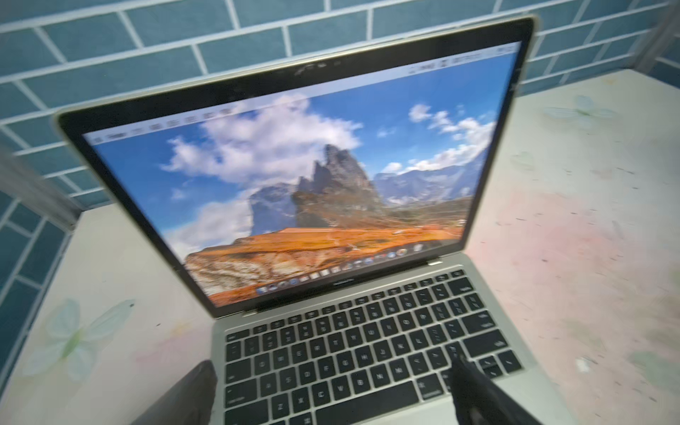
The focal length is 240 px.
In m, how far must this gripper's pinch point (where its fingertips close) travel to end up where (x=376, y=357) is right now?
0.15

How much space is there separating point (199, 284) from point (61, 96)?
288 mm

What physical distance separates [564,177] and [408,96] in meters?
0.35

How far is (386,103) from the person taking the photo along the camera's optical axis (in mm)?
154

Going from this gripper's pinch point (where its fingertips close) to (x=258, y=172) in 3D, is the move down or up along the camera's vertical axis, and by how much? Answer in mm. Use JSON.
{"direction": "up", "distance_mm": 86}

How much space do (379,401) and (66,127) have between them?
0.28 meters

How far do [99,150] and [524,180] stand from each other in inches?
18.60

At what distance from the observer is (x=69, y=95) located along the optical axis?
0.29 m

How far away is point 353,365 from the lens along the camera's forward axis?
0.22 m

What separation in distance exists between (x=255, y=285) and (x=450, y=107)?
22.0 centimetres

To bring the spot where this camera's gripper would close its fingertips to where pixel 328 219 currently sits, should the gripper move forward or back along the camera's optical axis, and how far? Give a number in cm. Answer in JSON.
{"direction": "forward", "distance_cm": 11.0}

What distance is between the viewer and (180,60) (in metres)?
0.29

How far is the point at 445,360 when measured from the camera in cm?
22.1

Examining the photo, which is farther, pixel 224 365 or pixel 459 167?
pixel 224 365

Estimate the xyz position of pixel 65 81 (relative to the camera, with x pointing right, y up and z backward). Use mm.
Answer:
(-309, 159, -276)

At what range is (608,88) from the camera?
47.9 cm

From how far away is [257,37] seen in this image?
299 mm

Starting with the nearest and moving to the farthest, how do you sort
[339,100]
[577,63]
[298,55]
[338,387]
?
1. [338,387]
2. [339,100]
3. [298,55]
4. [577,63]

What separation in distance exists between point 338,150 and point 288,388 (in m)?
0.20

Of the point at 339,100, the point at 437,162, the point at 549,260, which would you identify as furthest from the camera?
the point at 549,260

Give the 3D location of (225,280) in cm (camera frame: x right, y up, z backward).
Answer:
(-10.1, -4.7, -22.6)

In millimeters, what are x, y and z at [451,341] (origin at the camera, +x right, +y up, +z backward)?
(115, -103, -230)

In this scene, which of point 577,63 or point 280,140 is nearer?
point 280,140

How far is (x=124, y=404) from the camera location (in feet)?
0.76

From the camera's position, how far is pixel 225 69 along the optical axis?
0.31 m

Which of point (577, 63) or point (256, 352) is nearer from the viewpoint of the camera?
point (256, 352)

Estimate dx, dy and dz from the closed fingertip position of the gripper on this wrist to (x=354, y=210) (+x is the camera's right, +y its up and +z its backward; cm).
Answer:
(1.9, 6.4, -10.9)
